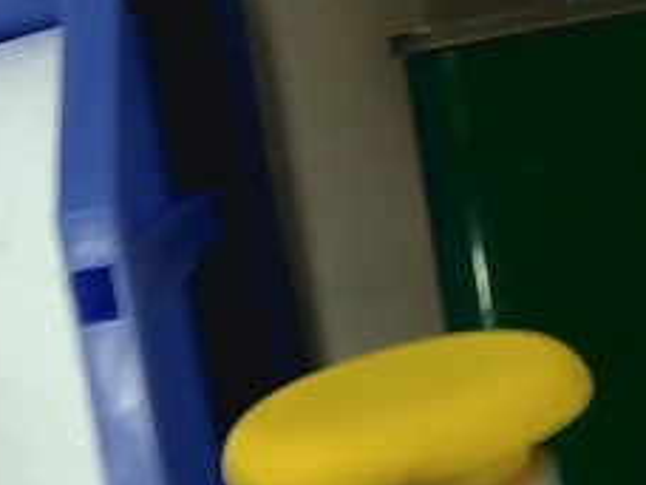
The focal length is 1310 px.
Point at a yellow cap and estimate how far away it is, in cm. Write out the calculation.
Location: (403, 438)
Endpoints: (228, 478), (587, 398)
Size in pixels = sqrt((587 - 228)^2 + (478 - 398)^2) = 368 px
Actual size: about 4.3 cm
Distance from the camera = focal length * actual size / size in pixels = 1310 * 4.3 / 368 = 15.3 cm
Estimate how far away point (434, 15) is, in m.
0.38
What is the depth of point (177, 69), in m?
0.38
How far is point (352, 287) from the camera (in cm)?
39.0
